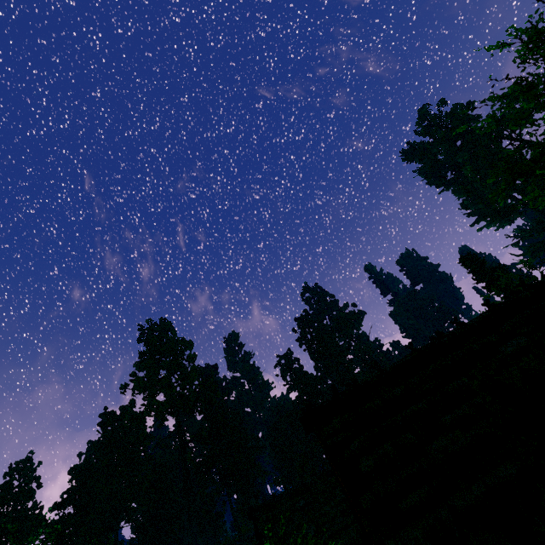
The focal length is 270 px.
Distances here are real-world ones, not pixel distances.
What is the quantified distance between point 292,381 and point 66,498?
45.9 metres

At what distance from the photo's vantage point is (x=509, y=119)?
178 ft

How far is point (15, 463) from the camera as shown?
48969 millimetres

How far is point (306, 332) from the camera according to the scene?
72.2 metres

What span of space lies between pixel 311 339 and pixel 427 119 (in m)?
68.2

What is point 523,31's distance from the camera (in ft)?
36.1

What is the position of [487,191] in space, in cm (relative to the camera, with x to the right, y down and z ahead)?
(4892, -1850, 6200)

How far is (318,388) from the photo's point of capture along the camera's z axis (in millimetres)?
65562

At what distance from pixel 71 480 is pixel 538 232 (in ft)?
358

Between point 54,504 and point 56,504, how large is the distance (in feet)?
1.45

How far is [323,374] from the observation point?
248 ft

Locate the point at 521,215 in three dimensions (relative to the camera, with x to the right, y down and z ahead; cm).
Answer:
(6124, -1413, 6700)

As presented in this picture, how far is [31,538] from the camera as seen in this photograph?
21047 mm

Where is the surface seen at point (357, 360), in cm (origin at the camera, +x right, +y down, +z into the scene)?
(2400, 2497, 7719)

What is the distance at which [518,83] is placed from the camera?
12523 mm

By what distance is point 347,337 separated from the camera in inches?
2793
